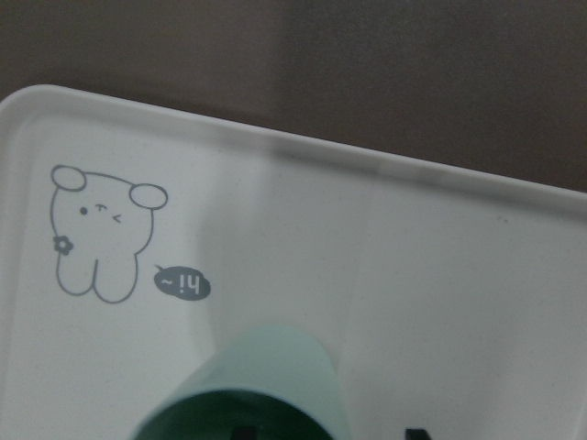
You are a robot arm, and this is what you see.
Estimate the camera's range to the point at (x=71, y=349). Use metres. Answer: 0.233 m
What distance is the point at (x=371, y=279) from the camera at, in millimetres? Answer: 211 mm
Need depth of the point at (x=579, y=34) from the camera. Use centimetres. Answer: 19.4 cm
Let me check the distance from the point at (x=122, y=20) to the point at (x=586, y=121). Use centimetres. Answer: 23.3 cm
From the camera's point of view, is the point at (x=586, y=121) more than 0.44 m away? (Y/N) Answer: N
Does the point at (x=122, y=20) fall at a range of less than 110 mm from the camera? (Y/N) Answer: N
